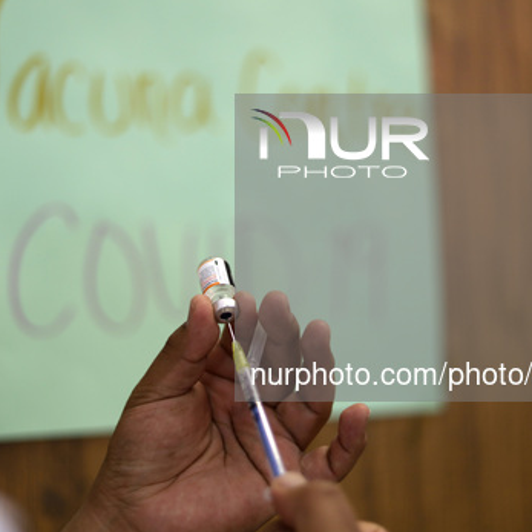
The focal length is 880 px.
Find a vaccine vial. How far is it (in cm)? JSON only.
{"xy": [218, 287], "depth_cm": 42.7}
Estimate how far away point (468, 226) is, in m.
0.578
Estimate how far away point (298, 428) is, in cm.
45.8
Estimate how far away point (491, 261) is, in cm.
58.1
